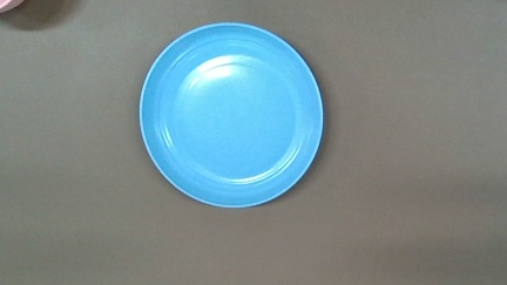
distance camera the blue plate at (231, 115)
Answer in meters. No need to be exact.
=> About 0.51 m.
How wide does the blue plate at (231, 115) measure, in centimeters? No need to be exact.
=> About 20 cm.
